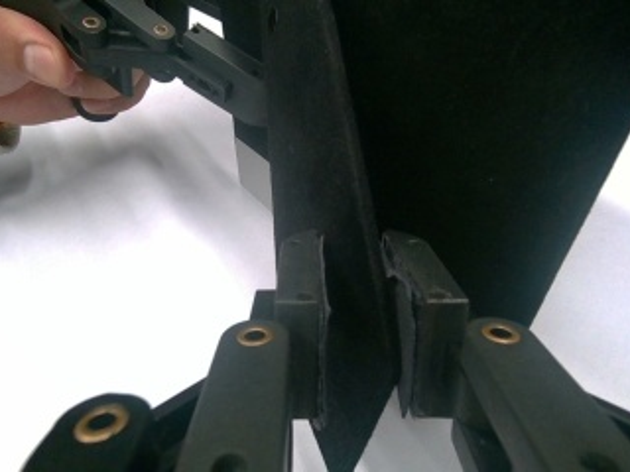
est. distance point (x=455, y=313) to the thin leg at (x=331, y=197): 4 cm.
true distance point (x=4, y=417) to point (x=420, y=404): 17 cm.
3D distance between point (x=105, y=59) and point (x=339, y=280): 12 cm.
